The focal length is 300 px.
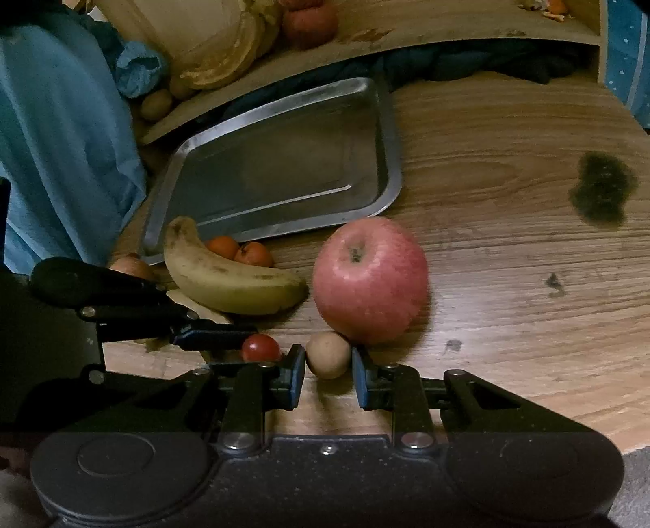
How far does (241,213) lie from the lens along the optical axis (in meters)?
0.28

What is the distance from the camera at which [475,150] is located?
215 mm

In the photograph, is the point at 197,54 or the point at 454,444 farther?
the point at 197,54

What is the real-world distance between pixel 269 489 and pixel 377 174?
0.23 meters

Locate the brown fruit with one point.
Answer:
(328, 354)

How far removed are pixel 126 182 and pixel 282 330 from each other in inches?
15.19

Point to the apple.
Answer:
(369, 280)

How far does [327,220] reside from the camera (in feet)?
0.73

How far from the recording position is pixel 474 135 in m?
0.22

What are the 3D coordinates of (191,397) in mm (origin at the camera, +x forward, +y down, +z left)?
(72, 31, 38)

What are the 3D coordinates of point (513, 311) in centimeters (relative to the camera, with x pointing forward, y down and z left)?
(15.5, 1.8, -10.8)

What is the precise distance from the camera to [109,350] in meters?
0.29

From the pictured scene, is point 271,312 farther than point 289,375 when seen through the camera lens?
Yes

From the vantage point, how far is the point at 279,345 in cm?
20.7

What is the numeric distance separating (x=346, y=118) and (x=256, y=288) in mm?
205

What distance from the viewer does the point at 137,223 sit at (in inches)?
15.07

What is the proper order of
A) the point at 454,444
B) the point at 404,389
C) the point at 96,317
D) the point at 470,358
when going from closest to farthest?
the point at 454,444, the point at 404,389, the point at 96,317, the point at 470,358

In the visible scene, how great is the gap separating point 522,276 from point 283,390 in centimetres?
15.4

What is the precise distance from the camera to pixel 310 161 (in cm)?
27.4
